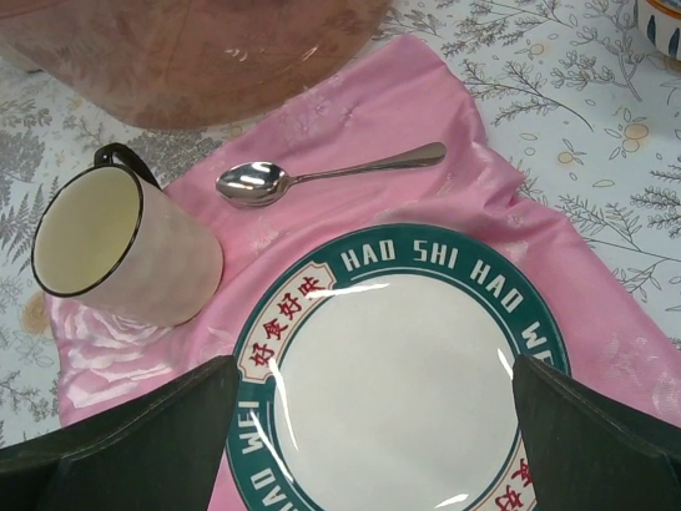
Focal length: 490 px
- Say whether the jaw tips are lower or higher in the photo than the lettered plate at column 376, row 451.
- higher
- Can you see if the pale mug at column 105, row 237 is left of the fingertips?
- yes
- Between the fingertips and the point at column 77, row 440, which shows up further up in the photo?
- the fingertips
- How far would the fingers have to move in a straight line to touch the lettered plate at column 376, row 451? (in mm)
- 140 mm
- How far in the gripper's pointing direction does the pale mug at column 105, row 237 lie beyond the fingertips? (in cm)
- 15.5 cm
